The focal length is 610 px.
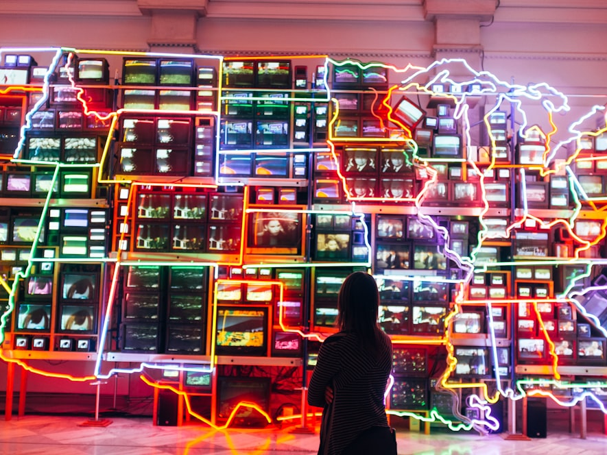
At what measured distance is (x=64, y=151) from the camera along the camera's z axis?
18.7 ft

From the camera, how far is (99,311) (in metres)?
5.56

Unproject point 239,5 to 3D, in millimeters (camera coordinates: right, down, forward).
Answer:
(-740, -2545, 7031)

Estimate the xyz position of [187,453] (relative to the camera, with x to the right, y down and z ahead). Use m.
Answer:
(-0.90, 1.75, 4.75)

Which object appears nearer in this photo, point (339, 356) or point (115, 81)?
point (339, 356)

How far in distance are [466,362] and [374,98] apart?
257 cm

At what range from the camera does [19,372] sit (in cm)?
649

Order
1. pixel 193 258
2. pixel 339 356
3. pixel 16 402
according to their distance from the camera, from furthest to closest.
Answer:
1. pixel 16 402
2. pixel 193 258
3. pixel 339 356

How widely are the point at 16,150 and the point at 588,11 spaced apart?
6.24 metres

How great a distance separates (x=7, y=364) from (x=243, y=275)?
2720mm

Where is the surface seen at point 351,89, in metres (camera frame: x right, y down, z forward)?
(0.45, -1.30, 5.78)

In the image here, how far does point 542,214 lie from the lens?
567 cm

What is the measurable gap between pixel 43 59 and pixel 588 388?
6642 mm

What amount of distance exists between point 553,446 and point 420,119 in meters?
3.09

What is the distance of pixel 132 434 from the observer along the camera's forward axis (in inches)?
209

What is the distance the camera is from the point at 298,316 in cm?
563

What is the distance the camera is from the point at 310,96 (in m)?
5.81

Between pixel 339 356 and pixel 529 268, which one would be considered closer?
pixel 339 356

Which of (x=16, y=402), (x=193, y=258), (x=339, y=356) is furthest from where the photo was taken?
(x=16, y=402)

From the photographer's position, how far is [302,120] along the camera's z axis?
18.8 ft

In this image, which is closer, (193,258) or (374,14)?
(193,258)

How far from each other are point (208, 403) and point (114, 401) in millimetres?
951

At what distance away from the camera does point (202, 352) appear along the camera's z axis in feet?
18.0
